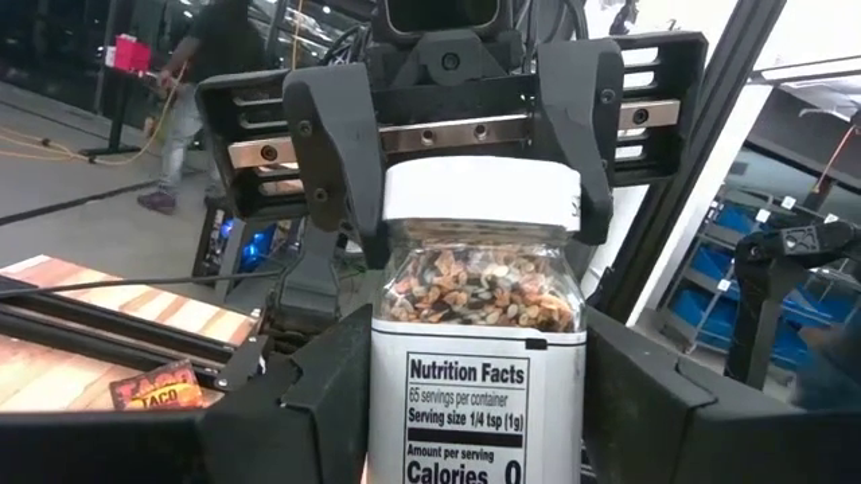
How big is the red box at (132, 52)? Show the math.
Real span ~ 31.3 cm
Edges: (131, 73), (134, 38)
Span in pixels = sqrt((134 - 131)**2 + (73 - 38)**2) = 35 px
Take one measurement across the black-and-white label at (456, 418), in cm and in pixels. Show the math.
Real span ~ 2.2 cm
Edges: (405, 417), (525, 421)
Span in pixels = sqrt((525 - 405)**2 + (421 - 417)**2) = 120 px
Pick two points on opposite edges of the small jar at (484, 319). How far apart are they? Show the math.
Real span ~ 4.2 cm
Edges: (374, 318), (582, 321)
Span in pixels = sqrt((582 - 374)**2 + (321 - 318)**2) = 208 px
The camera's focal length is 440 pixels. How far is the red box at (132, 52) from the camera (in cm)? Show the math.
Distance from the camera = focal length * real span / span in pixels = 440 * 31.3 / 35 = 393.5 cm
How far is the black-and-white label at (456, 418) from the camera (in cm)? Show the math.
Distance from the camera = focal length * real span / span in pixels = 440 * 2.2 / 120 = 8.1 cm
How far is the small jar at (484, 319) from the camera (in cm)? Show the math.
Distance from the camera = focal length * real span / span in pixels = 440 * 4.2 / 208 = 8.9 cm
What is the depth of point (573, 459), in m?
0.084
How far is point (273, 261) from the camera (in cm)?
273.2
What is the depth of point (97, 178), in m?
3.473
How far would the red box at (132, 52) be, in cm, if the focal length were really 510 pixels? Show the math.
Distance from the camera = focal length * real span / span in pixels = 510 * 31.3 / 35 = 456.1 cm
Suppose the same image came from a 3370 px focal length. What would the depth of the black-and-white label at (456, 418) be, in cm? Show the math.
Distance from the camera = focal length * real span / span in pixels = 3370 * 2.2 / 120 = 61.8 cm
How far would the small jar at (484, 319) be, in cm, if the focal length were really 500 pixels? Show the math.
Distance from the camera = focal length * real span / span in pixels = 500 * 4.2 / 208 = 10.1 cm
